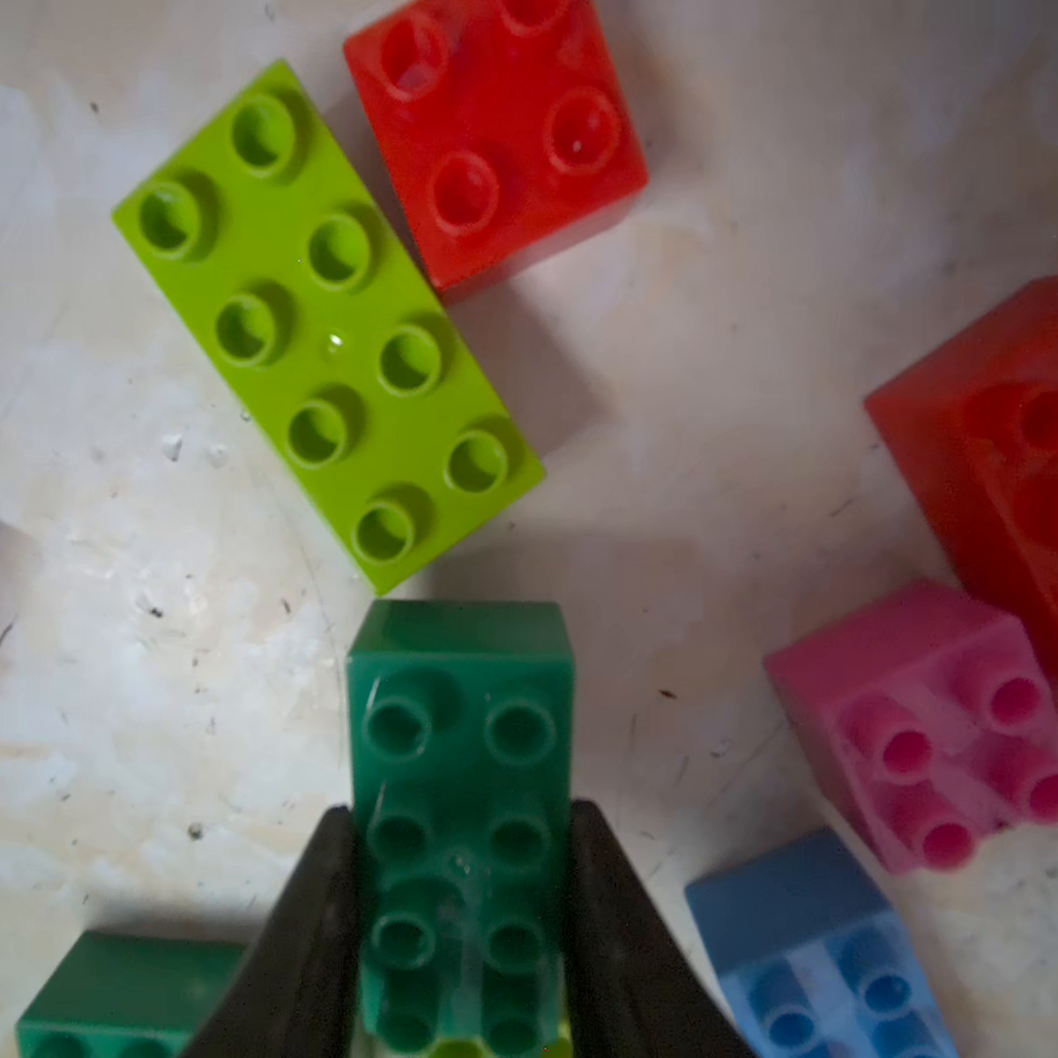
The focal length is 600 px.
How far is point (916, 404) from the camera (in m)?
0.091
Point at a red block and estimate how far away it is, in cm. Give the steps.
Pixel: (494, 137)
Edges: (386, 165), (617, 76)
Size in pixels = √((617 − 386)² + (165 − 76)²) = 248 px
Real size ≈ 3.1 cm
Distance from the camera = focal length × real size ÷ size in pixels = 600 × 3.1 ÷ 248 = 7.5 cm
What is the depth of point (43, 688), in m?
0.119
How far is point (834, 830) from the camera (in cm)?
11.6
